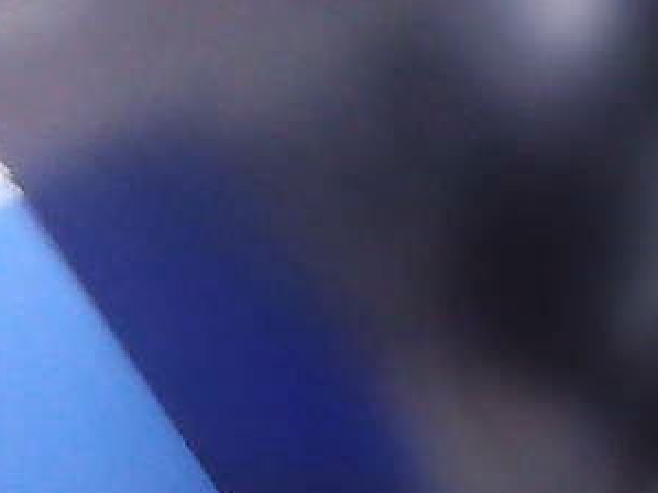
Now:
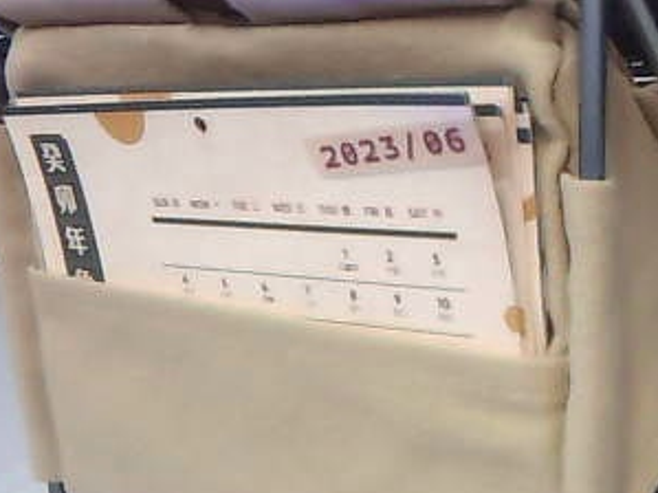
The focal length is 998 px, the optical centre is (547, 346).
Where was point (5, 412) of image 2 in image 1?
out of view
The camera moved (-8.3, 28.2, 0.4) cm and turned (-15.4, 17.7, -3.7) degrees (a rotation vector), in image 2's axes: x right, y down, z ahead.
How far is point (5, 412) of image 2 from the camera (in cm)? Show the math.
In image 1: out of view, so can't triangulate
Estimated depth ≈ 37.0 cm
